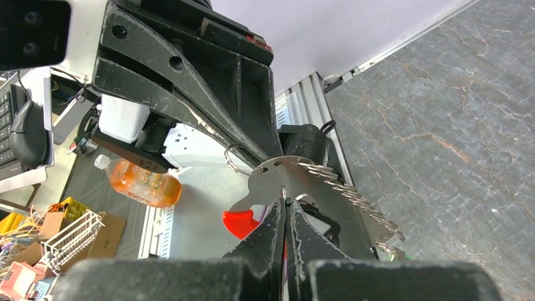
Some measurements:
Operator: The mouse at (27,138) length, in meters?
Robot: I'd put the mouse at (27,138) at 0.099 m.
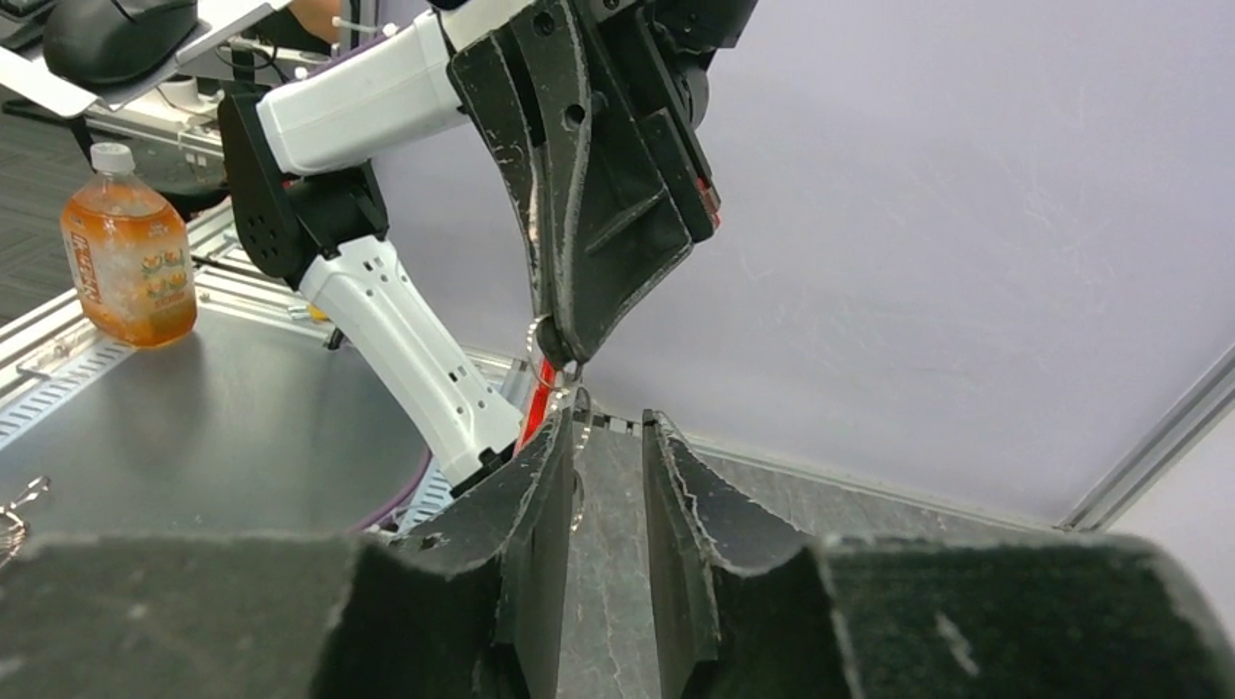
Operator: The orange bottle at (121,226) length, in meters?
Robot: I'd put the orange bottle at (121,226) at 0.201 m.
